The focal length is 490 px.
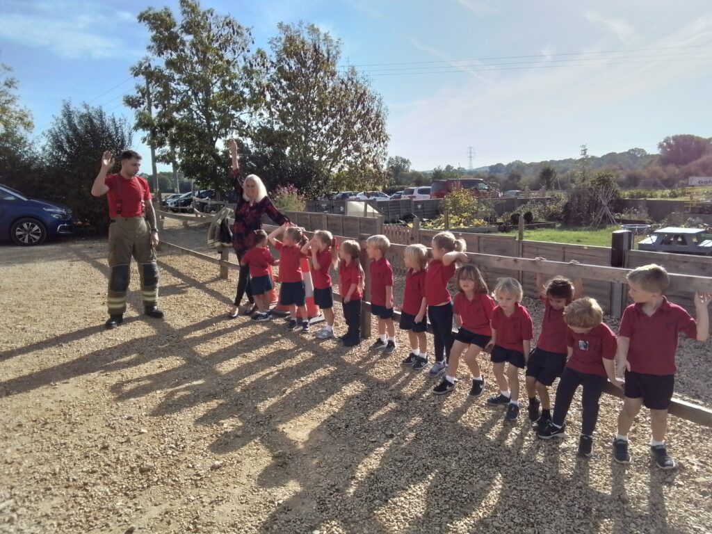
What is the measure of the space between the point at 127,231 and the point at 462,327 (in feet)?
12.8

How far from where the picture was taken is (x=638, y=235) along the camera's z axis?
13914 millimetres

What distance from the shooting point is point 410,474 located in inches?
108

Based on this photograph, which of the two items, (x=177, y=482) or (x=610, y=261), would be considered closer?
(x=177, y=482)

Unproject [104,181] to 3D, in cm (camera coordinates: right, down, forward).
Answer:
(-261, -89, 511)

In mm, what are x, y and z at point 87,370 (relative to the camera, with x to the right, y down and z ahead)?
(-2418, 929, 4418)

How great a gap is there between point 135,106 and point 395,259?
14.7 metres

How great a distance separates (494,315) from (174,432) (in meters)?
2.31

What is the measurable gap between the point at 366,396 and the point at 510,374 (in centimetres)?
110

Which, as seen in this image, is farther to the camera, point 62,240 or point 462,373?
point 62,240

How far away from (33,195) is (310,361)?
591 inches

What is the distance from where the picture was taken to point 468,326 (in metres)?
3.61

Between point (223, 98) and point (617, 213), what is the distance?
16.5m

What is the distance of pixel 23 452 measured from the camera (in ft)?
10.1

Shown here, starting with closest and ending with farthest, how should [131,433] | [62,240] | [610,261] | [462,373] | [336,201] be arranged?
1. [131,433]
2. [462,373]
3. [610,261]
4. [62,240]
5. [336,201]

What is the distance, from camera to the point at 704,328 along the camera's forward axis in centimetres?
255

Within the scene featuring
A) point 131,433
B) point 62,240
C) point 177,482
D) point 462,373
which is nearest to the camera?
point 177,482

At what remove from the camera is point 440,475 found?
2.74m

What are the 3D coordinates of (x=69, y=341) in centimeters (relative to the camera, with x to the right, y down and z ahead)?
(-303, 78, 520)

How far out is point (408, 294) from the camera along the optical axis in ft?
14.0

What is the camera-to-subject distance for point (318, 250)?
5039 mm

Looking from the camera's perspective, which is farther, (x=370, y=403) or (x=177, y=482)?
(x=370, y=403)

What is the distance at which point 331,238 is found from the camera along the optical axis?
5.13m
